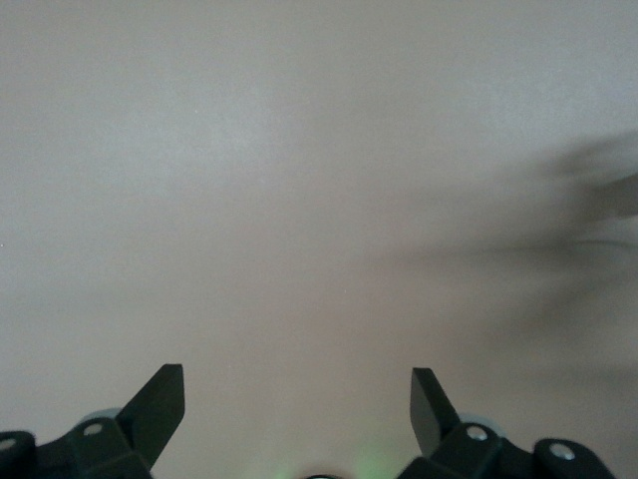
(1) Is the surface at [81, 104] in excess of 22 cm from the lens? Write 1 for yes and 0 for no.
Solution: 1
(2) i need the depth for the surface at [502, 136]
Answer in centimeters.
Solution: 54.1
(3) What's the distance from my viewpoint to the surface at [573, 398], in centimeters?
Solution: 61.5
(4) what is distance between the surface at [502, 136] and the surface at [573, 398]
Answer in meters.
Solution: 0.433
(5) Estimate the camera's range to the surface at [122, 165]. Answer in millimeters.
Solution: 572
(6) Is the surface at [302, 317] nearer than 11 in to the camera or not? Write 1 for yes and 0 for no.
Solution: 0
